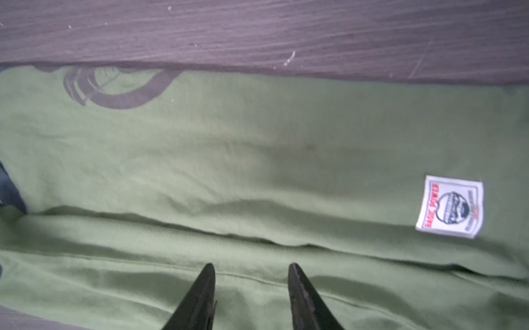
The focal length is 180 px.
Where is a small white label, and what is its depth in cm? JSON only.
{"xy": [450, 214], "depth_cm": 13.5}
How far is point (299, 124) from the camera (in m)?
0.141
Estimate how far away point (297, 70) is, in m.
0.138
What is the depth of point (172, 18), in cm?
14.3
